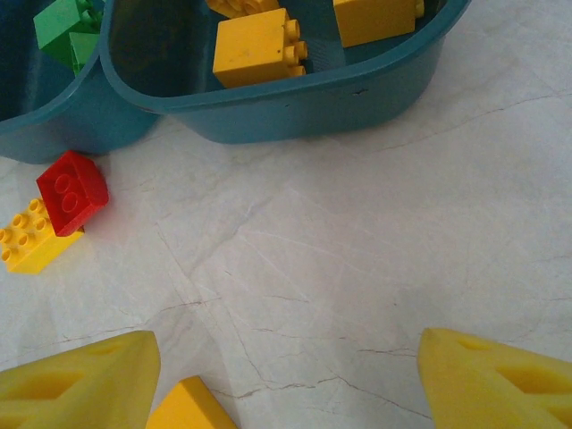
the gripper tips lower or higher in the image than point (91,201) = lower
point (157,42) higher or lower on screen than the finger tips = higher
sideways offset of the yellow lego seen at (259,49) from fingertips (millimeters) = left: 13
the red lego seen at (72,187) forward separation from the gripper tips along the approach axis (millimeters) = 135
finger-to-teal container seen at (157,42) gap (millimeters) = 182
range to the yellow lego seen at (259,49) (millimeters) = 176
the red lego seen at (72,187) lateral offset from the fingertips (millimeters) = left: 133
